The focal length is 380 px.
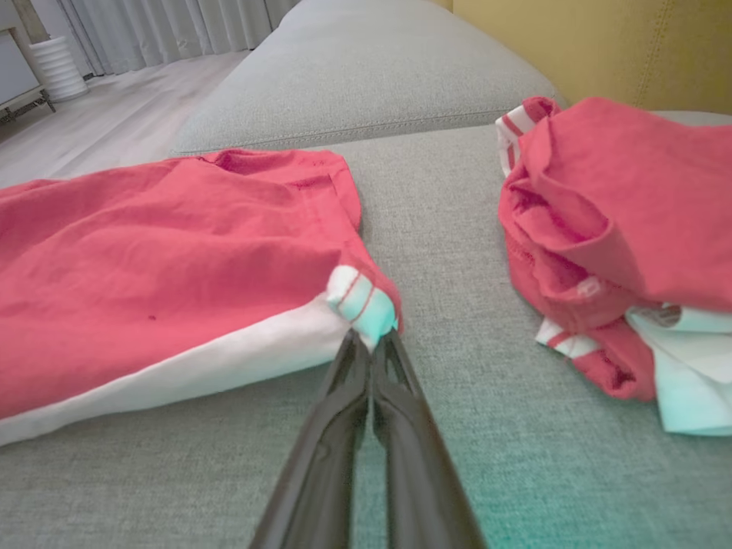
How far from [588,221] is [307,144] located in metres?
0.43

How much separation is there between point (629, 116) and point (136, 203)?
223 millimetres

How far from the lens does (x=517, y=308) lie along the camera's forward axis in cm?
15.1

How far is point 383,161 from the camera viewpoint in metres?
0.28

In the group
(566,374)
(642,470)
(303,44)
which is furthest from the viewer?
(303,44)

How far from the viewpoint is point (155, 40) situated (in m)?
3.08

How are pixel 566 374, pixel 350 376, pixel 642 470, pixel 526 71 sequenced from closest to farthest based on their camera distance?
pixel 350 376
pixel 642 470
pixel 566 374
pixel 526 71

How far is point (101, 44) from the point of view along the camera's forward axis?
3.07 meters

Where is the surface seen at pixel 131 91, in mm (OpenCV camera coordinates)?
(-1510, -1177, 2509)

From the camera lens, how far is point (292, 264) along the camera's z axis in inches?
5.24

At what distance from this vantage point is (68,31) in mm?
2942

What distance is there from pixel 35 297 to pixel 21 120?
10.350 ft

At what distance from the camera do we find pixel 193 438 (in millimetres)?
123

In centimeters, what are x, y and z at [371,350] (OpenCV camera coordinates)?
(0.1, 1.8, 8.8)

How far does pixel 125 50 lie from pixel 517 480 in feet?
13.23

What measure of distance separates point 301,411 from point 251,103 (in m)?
0.52

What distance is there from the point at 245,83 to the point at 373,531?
66.5 cm

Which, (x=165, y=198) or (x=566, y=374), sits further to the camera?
(x=165, y=198)

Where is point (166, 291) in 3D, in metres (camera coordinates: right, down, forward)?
(-0.073, 0.006, 0.139)

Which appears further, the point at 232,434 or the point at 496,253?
the point at 496,253

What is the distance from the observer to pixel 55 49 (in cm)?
245.8

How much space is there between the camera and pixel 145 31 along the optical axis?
3044 millimetres

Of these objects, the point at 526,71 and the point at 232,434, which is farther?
the point at 526,71
